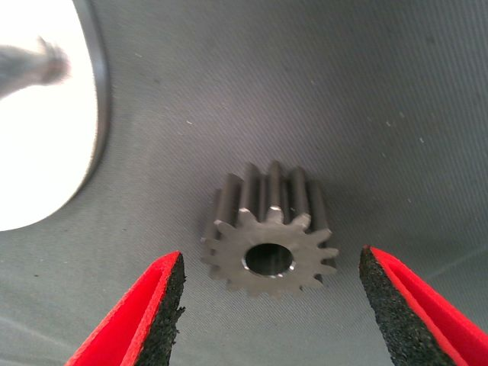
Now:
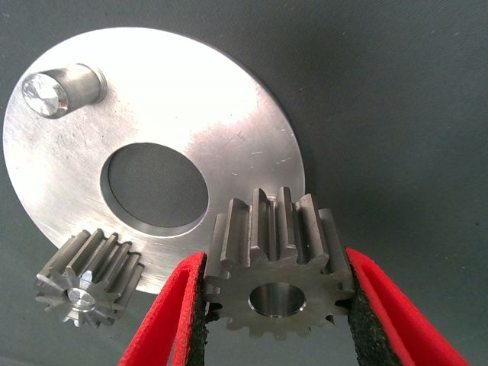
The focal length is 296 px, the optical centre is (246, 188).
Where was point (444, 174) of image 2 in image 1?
out of view
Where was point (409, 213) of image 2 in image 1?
[294, 36]
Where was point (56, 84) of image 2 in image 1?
out of view
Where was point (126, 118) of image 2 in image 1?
out of view
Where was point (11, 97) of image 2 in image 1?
out of view
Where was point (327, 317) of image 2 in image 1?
on the gripper
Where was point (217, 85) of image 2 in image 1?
out of view
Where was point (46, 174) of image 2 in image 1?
out of view
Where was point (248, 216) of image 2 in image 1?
on the gripper
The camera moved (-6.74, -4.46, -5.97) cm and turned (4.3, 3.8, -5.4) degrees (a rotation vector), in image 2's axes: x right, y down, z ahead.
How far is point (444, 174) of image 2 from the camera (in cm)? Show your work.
In image 1: out of view, so can't triangulate
Depth ≈ 12.8 cm
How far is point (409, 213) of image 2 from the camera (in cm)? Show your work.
In image 1: (294, 36)
Lens distortion: small
With the camera's turn undone = (294, 36) rotated by (-4.3, -3.8, 5.4) degrees = (285, 68)
Parallax in y = 68 - 213 = -145 px
Pixels from centre = 68 - 188 = -120 px
Depth = (focal length · move down - pixels from centre · move ahead) / parallax = (296 · (-4.46) - (-120) · (-5.97)) / (-145) = (-1320.16 - 716.4) / (-145) = -2036.56 / (-145) = 14.0 cm
